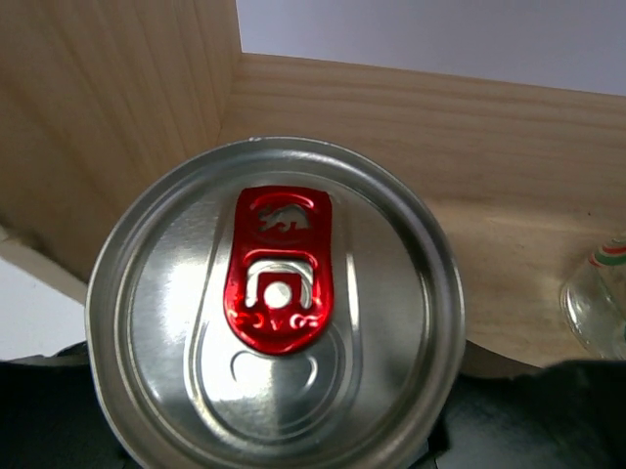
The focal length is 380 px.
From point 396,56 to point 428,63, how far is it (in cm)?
2.5

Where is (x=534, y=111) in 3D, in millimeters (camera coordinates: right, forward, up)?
(153, 260, 86)

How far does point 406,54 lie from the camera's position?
11.04 inches

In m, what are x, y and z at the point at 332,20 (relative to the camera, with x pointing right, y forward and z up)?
(0.014, 0.268, 0.153)

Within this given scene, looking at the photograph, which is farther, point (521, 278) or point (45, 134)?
point (521, 278)

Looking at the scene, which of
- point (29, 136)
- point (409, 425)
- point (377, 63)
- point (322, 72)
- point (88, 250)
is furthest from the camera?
point (377, 63)

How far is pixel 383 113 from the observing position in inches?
9.84

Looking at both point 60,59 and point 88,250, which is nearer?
point 60,59

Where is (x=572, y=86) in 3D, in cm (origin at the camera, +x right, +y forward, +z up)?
(19.7, 28.5, 11.4)

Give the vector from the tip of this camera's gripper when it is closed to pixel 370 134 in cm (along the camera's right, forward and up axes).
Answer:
(4.3, 9.2, 8.3)

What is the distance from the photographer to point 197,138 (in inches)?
7.60

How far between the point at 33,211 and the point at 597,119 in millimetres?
323

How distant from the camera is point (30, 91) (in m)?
0.079

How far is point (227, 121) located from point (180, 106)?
7.7cm

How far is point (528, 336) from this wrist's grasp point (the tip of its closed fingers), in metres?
0.126

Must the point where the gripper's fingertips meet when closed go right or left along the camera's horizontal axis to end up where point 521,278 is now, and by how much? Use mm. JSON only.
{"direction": "right", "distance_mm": 119}

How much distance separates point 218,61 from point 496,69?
20.6cm

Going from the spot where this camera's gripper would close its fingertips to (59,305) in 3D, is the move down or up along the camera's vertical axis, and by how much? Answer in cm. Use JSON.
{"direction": "down", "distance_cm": 5.3}

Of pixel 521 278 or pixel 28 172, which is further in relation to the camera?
pixel 521 278

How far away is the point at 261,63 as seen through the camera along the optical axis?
10.45 inches

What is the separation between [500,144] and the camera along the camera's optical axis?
0.806 ft

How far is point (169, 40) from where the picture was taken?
14.3 cm

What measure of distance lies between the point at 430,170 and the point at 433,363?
215 mm

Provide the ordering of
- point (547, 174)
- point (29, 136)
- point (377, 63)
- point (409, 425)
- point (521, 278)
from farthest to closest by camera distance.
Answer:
point (377, 63) > point (547, 174) > point (521, 278) > point (29, 136) > point (409, 425)

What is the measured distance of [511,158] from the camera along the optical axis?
0.241 meters

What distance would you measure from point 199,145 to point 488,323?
174 mm

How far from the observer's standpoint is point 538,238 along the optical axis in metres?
0.216
